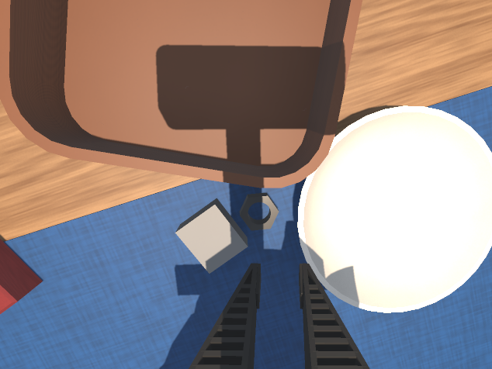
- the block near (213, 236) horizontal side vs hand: left
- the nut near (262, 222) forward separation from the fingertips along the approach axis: 58 mm
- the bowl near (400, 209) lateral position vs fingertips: right: 73 mm
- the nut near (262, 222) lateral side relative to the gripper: left
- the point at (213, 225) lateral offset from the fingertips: left: 36 mm
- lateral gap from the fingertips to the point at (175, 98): left: 55 mm
